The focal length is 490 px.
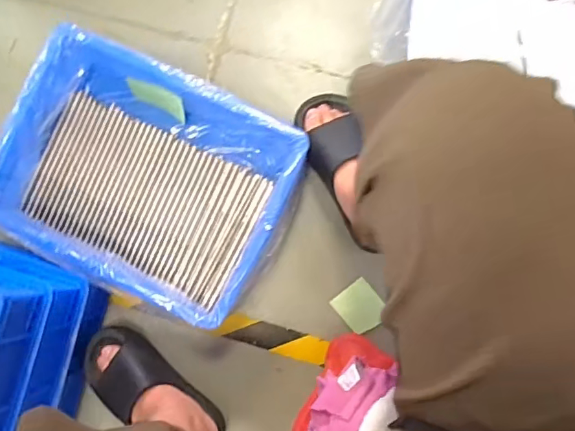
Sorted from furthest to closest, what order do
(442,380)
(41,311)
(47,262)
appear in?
(47,262)
(41,311)
(442,380)

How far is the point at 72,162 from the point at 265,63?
1.124ft

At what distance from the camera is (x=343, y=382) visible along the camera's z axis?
533 millimetres

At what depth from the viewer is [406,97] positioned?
0.341 metres

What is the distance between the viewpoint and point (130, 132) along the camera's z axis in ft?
2.541

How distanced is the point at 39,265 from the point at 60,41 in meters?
0.320

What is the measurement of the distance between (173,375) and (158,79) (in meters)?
0.445

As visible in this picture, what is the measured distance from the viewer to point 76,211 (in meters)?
0.765

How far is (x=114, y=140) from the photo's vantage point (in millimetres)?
775

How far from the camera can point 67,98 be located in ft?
2.474

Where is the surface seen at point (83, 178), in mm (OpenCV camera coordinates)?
(-323, -58, 766)

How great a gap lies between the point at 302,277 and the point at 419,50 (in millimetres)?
357

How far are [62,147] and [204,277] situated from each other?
306mm

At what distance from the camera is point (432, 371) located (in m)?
0.372

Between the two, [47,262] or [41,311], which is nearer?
[41,311]

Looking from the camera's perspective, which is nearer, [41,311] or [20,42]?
[41,311]

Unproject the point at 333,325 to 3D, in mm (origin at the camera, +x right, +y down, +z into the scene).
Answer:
(70, 171, 760)

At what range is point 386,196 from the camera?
0.370m

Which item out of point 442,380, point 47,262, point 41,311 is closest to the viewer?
point 442,380

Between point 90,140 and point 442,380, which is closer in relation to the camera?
point 442,380

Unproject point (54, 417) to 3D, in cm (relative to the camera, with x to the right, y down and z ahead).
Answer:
(-24.1, 20.8, 47.8)

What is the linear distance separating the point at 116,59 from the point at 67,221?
10.18 inches

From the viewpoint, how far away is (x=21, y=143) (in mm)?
724
